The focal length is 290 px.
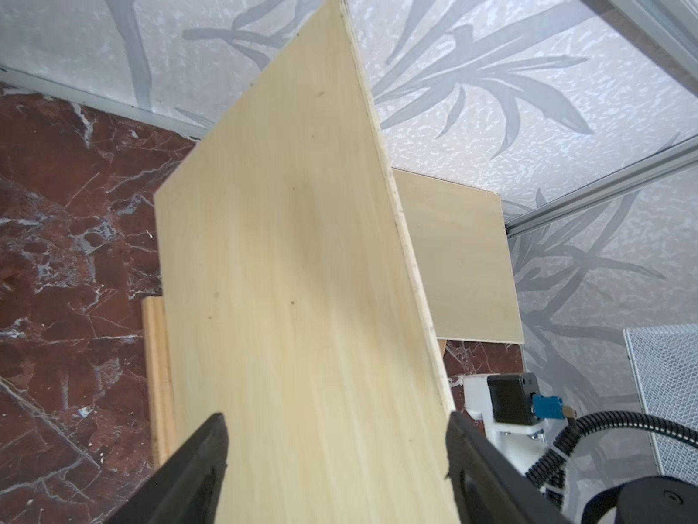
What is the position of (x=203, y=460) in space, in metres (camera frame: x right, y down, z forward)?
(-0.038, 0.049, 0.076)

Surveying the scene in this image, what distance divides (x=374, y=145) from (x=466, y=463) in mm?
136

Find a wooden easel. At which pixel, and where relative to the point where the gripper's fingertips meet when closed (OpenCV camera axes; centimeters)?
(158, 363), offset (-21.1, 5.7, 22.6)

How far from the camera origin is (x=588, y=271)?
0.630 m

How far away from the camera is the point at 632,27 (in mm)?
346

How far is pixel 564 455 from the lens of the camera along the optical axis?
19.9 centimetres

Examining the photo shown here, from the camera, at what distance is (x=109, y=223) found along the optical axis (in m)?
0.364

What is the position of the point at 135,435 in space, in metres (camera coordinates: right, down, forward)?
(-0.245, 0.185, 0.326)

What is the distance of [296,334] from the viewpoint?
0.193m

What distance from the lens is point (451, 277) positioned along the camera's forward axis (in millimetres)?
555

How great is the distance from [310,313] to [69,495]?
343 millimetres

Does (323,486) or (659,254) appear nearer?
(323,486)

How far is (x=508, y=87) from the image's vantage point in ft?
1.365

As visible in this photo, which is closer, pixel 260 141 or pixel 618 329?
pixel 260 141

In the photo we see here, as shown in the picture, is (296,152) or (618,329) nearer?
(296,152)

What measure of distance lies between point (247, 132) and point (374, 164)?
13.0 cm

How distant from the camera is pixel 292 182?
0.199m

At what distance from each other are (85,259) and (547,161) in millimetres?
744
